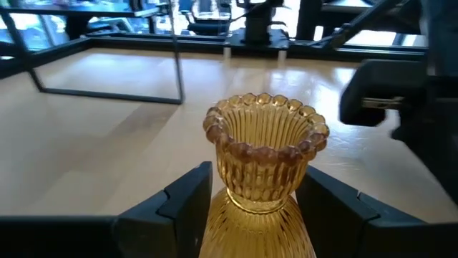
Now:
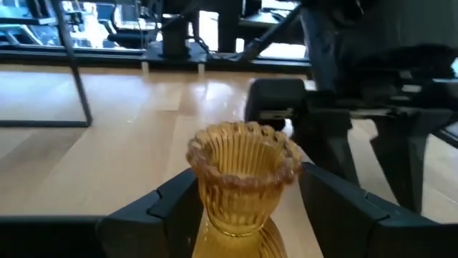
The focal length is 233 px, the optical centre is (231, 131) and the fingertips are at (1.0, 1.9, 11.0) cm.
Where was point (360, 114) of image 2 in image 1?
out of view
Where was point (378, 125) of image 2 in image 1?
out of view
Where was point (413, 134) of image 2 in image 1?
out of view
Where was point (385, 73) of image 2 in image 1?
out of view
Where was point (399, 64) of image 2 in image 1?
out of view
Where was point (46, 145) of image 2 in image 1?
[148, 118]
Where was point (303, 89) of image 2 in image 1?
[425, 74]
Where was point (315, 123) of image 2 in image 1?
[436, 115]
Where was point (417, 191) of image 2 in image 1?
out of view
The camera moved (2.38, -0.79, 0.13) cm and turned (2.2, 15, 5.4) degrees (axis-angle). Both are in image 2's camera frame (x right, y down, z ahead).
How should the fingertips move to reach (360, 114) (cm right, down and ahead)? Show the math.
In image 1: out of view, so can't triangulate
Depth ≈ 19.1 cm
Right of the camera = (x − centre x) × depth / focal length = (360 − 231) × 19.1 / 233 = 10.6 cm
Down from the camera = (y − centre y) × depth / focal length = (114 − 131) × 19.1 / 233 = -1.4 cm
Offset = (right, down, depth) − fingertips = (10.6, -1.4, 19.1) − (1.0, 1.9, 11.0) = (9.6, -3.3, 8.1) cm
Between the fingers? no
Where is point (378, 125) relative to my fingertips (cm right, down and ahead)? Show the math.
In image 1: out of view, so can't triangulate
Depth ≈ 21.3 cm
Right of the camera ≈ 13.6 cm
Down from the camera ≈ -0.5 cm
Offset = (right, down, depth) − fingertips = (13.6, -0.5, 21.3) − (1.0, 1.9, 11.0) = (12.6, -2.4, 10.3) cm
Between the fingers? no
